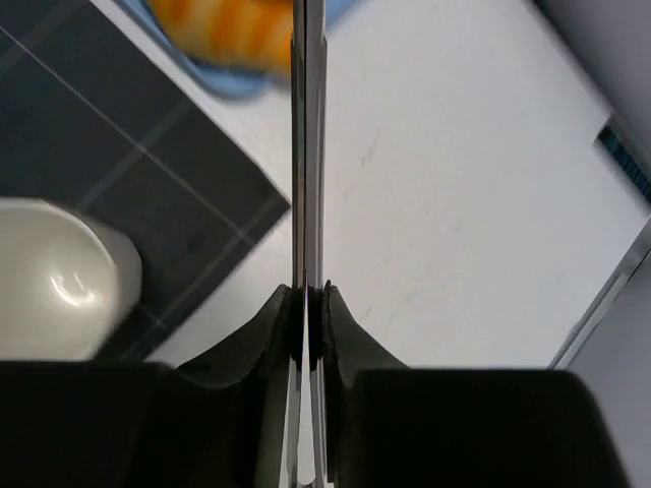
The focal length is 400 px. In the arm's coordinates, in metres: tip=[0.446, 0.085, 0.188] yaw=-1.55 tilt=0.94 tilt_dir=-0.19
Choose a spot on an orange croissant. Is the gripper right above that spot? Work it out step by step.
Orange croissant: pixel (222, 33)
Spot straight below the gripper: (308, 294)
Error right in the picture: about -0.031 m
Error up in the picture: about 0.162 m
Picture right, in the arm's axes = (cos(yaw), sin(yaw)) = (cos(-1.55), sin(-1.55)) = (0.021, -1.000)
Picture up, in the arm's axes = (-sin(yaw), cos(yaw)) = (1.000, 0.021)
Move = error right * picture right + error up * picture up = -0.031 * (0.021, -1.000) + 0.162 * (1.000, 0.021) = (0.161, 0.034) m
New position = tip + move = (0.446, 0.085) + (0.161, 0.034) = (0.607, 0.119) m
Distance to move = sqrt(0.161^2 + 0.034^2) = 0.165 m
Lined up (within 0.02 m)? 0.165 >= 0.02, so no
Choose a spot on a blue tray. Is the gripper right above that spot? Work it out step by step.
Blue tray: pixel (229, 83)
Spot straight below the gripper: (308, 294)
Error right in the picture: about -0.024 m
Error up in the picture: about 0.145 m
Picture right, in the arm's axes = (cos(yaw), sin(yaw)) = (cos(-1.55), sin(-1.55)) = (0.021, -1.000)
Picture up, in the arm's axes = (-sin(yaw), cos(yaw)) = (1.000, 0.021)
Move = error right * picture right + error up * picture up = -0.024 * (0.021, -1.000) + 0.145 * (1.000, 0.021) = (0.144, 0.027) m
New position = tip + move = (0.446, 0.085) + (0.144, 0.027) = (0.590, 0.112) m
Distance to move = sqrt(0.144^2 + 0.027^2) = 0.147 m
Lined up (within 0.02 m)? 0.147 >= 0.02, so no
